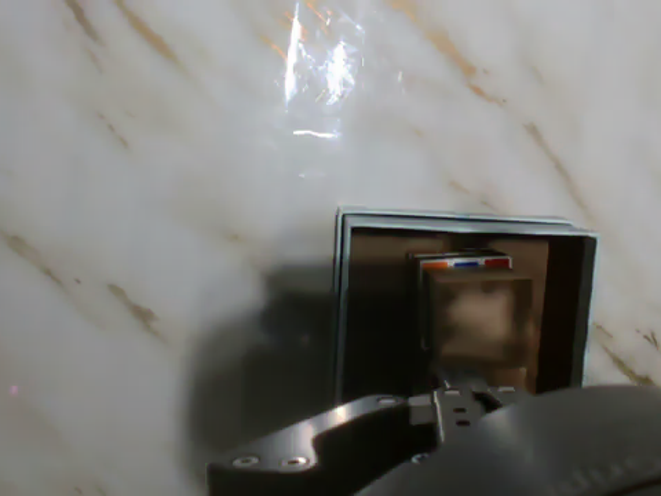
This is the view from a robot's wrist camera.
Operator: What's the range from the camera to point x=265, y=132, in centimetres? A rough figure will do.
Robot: 39
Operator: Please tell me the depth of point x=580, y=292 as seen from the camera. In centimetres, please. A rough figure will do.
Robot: 34
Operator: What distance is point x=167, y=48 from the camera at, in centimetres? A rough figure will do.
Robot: 38
